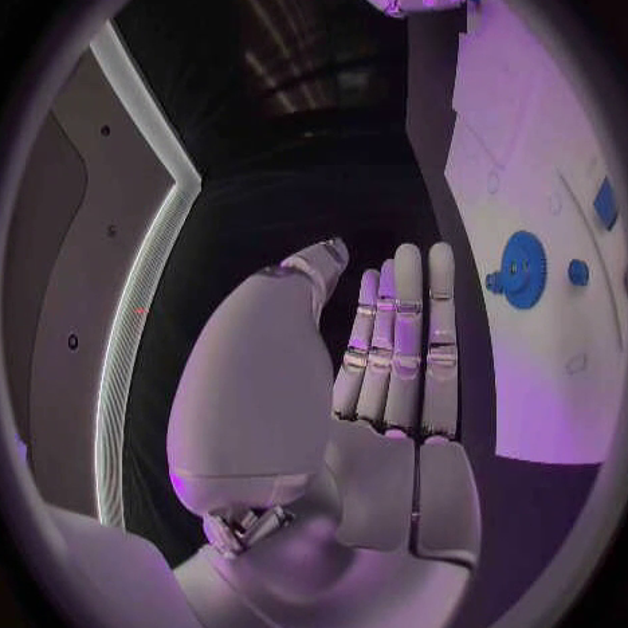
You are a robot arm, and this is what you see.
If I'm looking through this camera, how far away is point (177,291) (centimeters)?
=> Its depth is about 97.2 centimeters.
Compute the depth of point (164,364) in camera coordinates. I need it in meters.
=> Its depth is about 0.840 meters.
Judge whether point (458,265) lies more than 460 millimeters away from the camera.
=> no
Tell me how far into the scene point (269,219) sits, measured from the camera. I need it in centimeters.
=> It's roughly 85.5 centimeters from the lens.
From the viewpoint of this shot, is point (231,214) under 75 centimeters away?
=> no
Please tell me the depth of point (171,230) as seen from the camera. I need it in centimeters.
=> It's 117.5 centimeters away.
